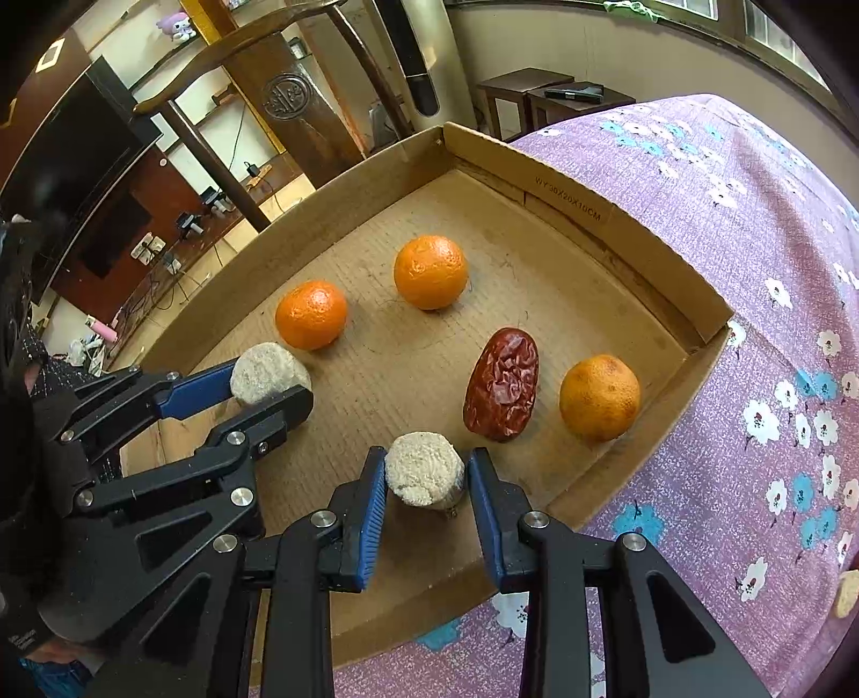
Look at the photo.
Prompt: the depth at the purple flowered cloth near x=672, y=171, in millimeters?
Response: ~174 millimeters

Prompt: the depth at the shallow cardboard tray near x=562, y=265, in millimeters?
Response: ~157 millimeters

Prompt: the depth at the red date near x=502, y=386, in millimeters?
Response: ~115 millimeters

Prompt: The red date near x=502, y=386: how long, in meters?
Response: ~0.04 meters

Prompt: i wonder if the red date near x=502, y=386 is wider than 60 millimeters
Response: no

